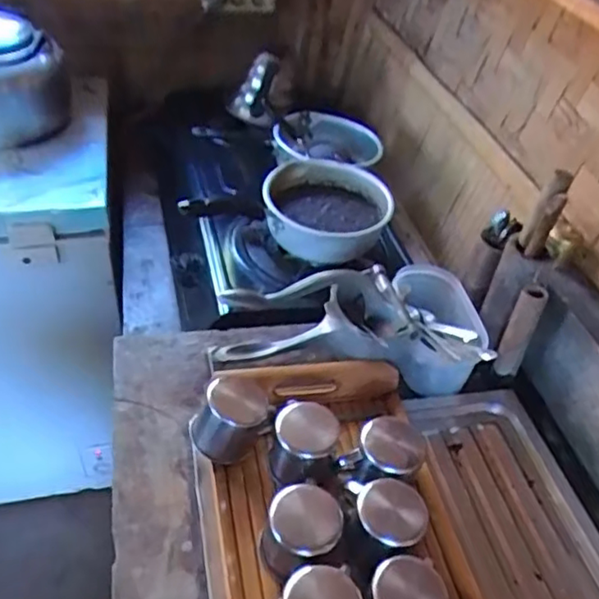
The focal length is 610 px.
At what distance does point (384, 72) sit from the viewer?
1386mm

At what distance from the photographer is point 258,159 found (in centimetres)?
111.1

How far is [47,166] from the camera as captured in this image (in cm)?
107.9

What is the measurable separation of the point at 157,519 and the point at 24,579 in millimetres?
1008

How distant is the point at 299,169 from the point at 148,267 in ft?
0.971

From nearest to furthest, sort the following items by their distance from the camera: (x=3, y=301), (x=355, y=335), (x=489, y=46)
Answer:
(x=355, y=335), (x=489, y=46), (x=3, y=301)

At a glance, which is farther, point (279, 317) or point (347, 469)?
point (279, 317)

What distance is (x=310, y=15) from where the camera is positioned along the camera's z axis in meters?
1.354

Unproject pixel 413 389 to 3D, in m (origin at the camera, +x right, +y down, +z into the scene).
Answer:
(0.141, 0.111, 0.758)

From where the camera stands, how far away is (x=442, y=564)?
58.3 cm

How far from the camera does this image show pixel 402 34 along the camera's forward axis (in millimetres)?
1247

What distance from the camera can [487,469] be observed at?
2.271ft

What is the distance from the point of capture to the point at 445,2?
1138 millimetres

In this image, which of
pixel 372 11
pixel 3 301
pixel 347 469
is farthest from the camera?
pixel 372 11

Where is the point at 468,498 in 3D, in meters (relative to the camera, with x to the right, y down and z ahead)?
(0.183, 0.215, 0.664)

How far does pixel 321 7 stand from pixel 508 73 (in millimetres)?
554

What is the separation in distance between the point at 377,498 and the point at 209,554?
0.173 m

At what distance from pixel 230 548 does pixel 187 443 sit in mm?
120

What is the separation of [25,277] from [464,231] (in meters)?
0.778

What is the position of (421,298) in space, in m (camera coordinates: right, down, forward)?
(0.168, -0.002, 0.847)

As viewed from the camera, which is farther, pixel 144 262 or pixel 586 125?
pixel 144 262

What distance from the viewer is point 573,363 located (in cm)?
72.5

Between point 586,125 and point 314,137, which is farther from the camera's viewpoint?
point 314,137
